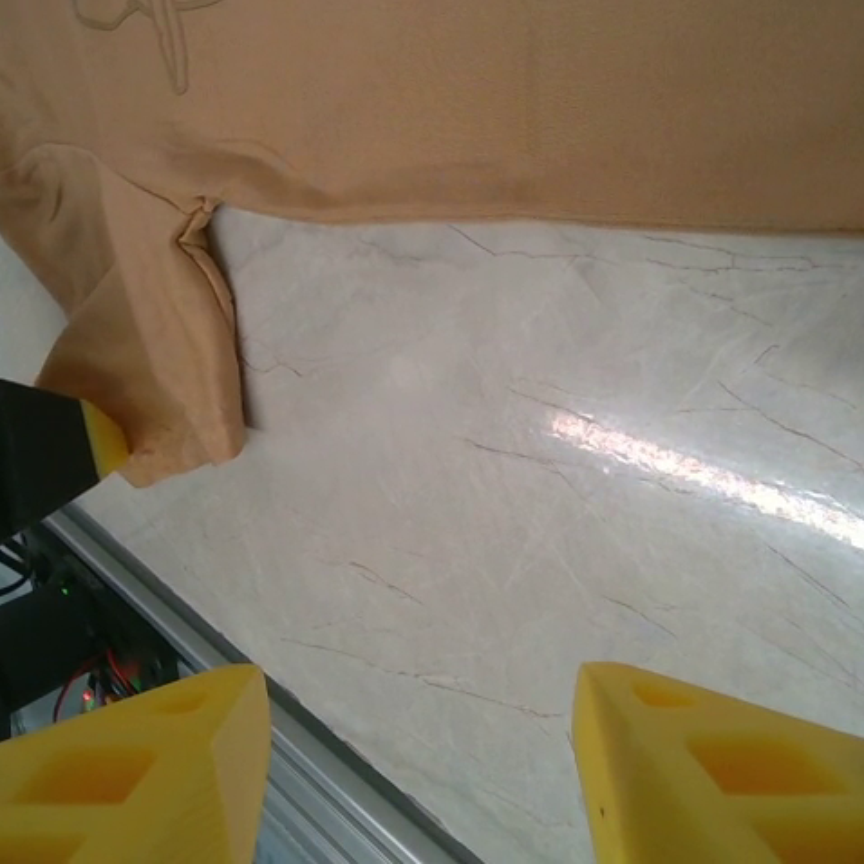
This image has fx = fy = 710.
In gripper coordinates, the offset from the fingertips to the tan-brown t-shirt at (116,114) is 4 inches left, 2 inches up and 8 inches forward.
